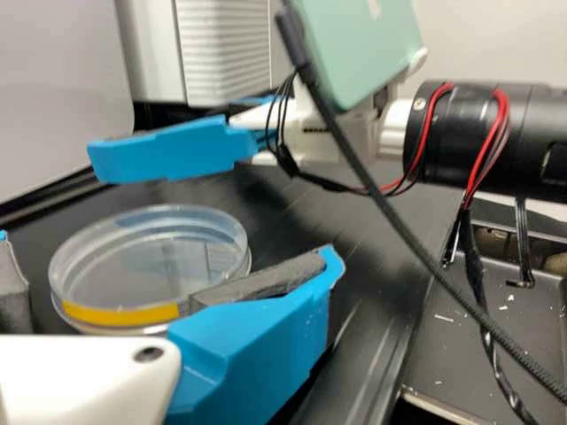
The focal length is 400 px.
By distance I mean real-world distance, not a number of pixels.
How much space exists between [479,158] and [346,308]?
0.085 metres

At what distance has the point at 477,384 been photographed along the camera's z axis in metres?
0.331

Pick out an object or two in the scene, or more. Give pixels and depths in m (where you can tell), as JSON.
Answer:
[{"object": "round dish", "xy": [151, 257], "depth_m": 0.186}, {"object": "cable", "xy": [399, 222]}]

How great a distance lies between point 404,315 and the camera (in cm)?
17.1

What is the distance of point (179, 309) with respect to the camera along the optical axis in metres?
0.154

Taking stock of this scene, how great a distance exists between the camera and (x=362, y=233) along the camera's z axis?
0.237 meters

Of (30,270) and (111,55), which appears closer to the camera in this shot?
(30,270)

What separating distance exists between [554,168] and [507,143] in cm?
2.1

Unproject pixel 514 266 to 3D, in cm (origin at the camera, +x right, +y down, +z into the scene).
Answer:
(27.8, 6.7, 47.7)

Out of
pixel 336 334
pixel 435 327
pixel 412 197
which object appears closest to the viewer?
pixel 336 334

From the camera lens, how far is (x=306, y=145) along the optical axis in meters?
0.228

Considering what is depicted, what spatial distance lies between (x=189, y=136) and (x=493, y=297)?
1.214ft

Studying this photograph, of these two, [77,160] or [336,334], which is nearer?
[336,334]

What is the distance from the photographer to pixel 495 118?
0.169 metres

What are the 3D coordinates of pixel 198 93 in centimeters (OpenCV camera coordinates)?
(-7.6, -10.7, 36.8)

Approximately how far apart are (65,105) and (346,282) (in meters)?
0.246

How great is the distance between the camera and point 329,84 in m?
0.142

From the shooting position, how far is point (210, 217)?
20.7 cm
